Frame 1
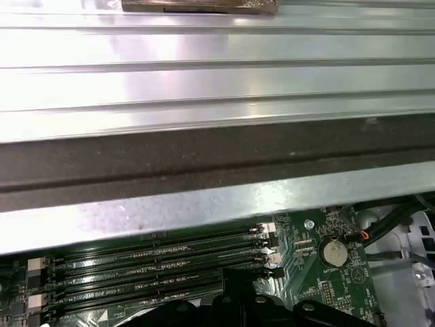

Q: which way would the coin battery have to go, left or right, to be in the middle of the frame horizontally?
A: left
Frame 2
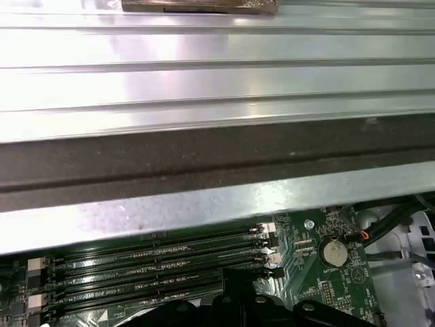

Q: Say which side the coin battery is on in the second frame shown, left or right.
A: right
